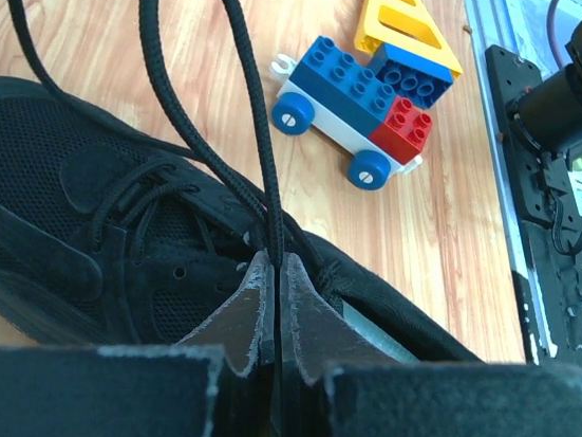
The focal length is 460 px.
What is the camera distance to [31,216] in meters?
0.159

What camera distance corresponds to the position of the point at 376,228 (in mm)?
310

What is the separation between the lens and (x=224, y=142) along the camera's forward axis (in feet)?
0.932

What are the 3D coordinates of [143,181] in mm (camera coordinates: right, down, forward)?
(-55, -14, 167)

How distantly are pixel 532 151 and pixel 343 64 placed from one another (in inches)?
9.02

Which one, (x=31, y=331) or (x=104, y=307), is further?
(x=31, y=331)

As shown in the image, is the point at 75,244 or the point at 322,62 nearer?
the point at 75,244

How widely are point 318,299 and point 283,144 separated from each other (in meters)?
0.212

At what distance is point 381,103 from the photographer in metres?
0.286

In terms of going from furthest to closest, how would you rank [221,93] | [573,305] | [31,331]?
[573,305] → [221,93] → [31,331]

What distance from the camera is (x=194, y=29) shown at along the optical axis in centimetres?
31.1

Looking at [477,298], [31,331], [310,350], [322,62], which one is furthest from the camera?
[477,298]

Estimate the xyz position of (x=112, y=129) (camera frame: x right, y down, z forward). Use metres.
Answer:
(-0.074, -0.037, 0.186)

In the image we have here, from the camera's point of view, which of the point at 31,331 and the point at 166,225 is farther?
the point at 31,331

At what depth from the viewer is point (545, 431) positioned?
3.2 cm

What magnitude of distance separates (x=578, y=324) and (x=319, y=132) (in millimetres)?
252

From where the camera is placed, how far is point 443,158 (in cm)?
37.1

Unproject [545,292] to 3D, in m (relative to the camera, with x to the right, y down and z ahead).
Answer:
(0.198, 0.058, 0.359)

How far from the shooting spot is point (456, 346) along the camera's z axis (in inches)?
7.49

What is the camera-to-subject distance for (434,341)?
0.186 metres

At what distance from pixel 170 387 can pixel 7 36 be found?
0.287 m

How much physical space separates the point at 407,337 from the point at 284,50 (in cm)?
24.0

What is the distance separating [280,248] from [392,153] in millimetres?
187
